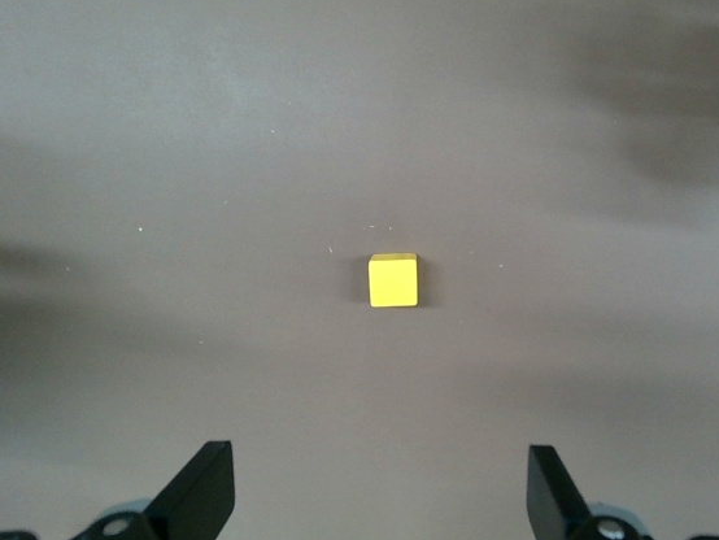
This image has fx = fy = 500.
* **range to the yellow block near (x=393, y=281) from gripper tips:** 35.9 cm
